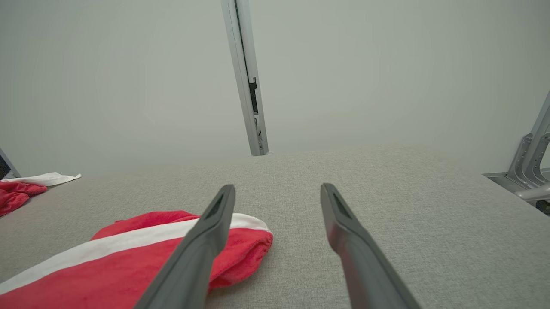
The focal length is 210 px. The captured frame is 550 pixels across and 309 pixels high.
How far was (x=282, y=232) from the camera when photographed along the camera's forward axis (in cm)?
24.6

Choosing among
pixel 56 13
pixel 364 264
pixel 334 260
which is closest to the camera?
pixel 364 264

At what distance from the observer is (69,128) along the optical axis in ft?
2.297

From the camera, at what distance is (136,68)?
2.049 feet

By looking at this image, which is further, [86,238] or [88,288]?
[86,238]

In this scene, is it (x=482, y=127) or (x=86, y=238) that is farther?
(x=482, y=127)

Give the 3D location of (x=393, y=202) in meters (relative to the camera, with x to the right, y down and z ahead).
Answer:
(0.156, 0.065, 0.275)

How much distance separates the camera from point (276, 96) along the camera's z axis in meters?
0.670

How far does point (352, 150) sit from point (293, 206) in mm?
211

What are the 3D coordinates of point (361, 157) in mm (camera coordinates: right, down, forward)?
(165, 8, 401)

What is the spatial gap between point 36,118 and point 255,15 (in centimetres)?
80.9

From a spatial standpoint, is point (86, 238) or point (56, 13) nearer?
point (86, 238)

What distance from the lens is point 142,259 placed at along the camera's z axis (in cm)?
16.3

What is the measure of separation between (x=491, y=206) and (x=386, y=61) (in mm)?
494

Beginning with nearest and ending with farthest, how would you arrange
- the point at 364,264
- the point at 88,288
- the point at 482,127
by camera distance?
the point at 364,264 → the point at 88,288 → the point at 482,127

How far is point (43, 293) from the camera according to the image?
14.5 cm

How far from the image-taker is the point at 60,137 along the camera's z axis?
28.13 inches

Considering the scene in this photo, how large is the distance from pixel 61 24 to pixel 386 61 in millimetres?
938

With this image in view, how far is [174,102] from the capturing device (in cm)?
67.0

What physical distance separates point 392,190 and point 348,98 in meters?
0.433

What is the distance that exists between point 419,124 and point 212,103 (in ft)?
2.221

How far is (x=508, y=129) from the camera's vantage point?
682 mm

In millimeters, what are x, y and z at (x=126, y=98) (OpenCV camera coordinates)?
(-467, -174, 662)
